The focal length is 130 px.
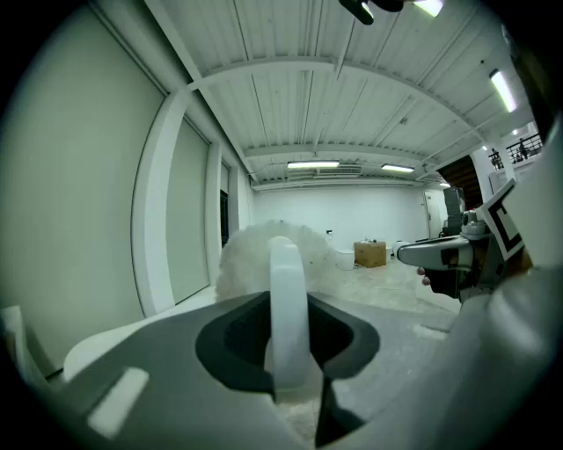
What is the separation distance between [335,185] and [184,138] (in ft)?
12.150

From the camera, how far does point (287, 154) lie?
2.376 meters

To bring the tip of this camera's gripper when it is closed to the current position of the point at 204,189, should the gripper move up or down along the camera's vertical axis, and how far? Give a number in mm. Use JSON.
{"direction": "up", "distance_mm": 543}

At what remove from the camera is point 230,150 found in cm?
209.5

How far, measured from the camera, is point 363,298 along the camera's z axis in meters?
1.598

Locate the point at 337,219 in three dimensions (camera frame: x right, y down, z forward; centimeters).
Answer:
(155.6, -16.8, 362.2)

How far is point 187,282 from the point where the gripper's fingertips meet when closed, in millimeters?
1547

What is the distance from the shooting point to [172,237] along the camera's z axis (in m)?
1.046

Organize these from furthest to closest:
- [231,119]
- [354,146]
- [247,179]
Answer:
[247,179], [354,146], [231,119]

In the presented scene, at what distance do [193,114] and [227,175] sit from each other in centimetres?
133.2

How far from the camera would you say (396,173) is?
10.580ft

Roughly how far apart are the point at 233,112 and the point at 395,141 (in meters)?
3.111

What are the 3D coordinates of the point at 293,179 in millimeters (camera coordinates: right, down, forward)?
(284, -1230, 3460)

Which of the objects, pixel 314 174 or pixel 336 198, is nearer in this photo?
pixel 314 174

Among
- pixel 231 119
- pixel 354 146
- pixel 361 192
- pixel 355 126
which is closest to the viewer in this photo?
pixel 231 119

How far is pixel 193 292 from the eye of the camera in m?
1.210

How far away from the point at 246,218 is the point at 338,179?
8.327ft

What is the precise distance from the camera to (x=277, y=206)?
3.720 meters

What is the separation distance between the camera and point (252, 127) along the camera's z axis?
1.856 meters

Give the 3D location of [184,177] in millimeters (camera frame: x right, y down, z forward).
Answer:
(-1092, -535, 1224)

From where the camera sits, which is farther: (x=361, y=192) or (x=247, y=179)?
(x=361, y=192)

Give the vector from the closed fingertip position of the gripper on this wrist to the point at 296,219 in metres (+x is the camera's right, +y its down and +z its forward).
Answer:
(0.360, -0.218, 3.569)

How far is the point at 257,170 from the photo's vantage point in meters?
3.098

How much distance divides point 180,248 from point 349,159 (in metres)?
3.631

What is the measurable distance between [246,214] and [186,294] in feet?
6.618

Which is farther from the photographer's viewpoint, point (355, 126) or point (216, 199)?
point (355, 126)

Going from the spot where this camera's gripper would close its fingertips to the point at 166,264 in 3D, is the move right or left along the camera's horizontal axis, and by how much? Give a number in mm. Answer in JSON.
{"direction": "left", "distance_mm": 894}
